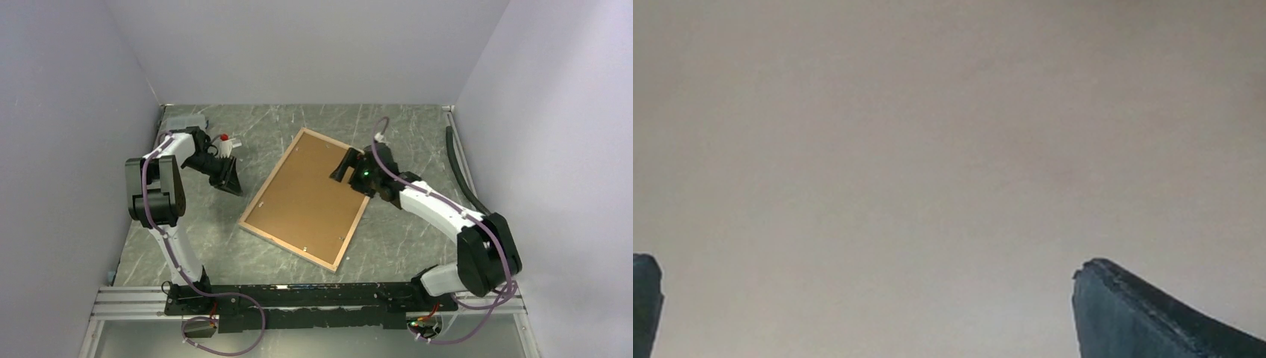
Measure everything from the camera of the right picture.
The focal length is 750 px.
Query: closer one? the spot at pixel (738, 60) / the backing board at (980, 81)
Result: backing board at (980, 81)
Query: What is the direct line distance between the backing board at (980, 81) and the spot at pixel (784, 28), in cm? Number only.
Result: 8.8
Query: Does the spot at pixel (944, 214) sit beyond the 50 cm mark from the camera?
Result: No.
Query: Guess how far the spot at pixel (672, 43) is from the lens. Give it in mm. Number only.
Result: 323
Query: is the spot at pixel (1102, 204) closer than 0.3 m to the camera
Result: Yes.
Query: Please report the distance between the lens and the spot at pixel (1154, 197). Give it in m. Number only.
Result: 0.227
